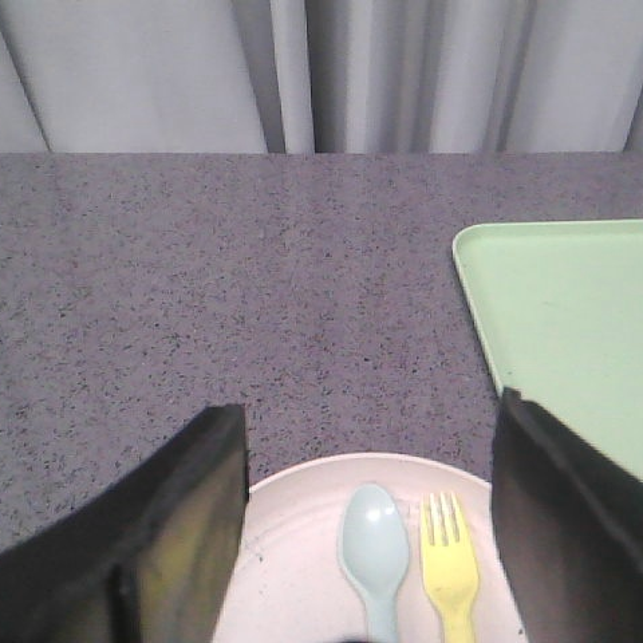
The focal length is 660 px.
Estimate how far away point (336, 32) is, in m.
0.571
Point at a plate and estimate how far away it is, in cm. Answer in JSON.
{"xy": [290, 595], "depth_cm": 30.6}
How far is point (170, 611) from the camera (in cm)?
8.1
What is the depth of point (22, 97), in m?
0.569
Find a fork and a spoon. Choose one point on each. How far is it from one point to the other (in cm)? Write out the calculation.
Fork: at (450, 569), depth ≈ 31.0 cm
Spoon: at (373, 535), depth ≈ 31.7 cm
Gap across the image ≈ 3.9 cm
Depth gap = 31.7 - 31.0 = 0.7 cm
Straight-line distance = √(gap across the image² + depth gap²) = √(3.9² + 0.7²) = 4.0 cm
